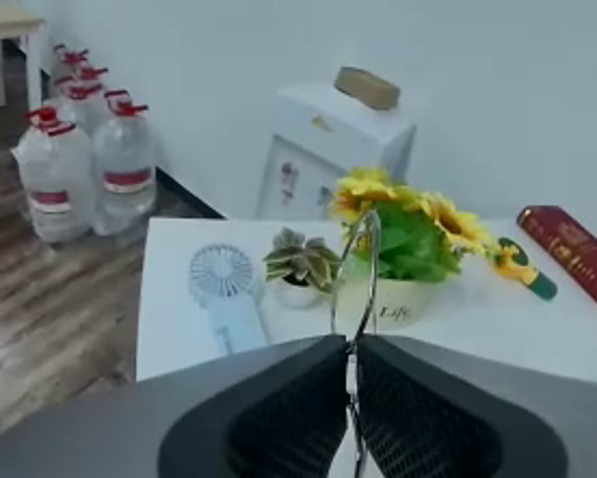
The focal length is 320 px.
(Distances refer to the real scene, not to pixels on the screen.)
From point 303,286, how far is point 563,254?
0.596 m

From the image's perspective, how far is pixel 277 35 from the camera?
37.73 inches

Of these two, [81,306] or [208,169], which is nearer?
[81,306]

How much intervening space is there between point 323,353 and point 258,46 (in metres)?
1.159

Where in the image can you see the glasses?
[355, 260]

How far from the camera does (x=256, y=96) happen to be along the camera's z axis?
3.662 ft

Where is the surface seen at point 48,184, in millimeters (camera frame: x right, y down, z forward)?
(-939, -160, 1102)

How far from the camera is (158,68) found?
4.402 ft

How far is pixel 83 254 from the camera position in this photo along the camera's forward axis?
1.283 meters

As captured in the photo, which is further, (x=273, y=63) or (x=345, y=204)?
(x=273, y=63)

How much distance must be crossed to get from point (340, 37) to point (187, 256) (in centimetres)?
80.2

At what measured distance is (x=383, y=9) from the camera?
29.20 inches

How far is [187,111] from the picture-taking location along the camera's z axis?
4.428 feet

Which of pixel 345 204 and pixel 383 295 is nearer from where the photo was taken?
pixel 383 295

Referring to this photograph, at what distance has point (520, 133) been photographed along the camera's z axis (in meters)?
0.704

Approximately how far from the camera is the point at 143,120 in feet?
4.289

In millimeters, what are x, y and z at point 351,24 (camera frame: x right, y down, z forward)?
(140, -622, 813)

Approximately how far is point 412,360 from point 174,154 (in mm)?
1622
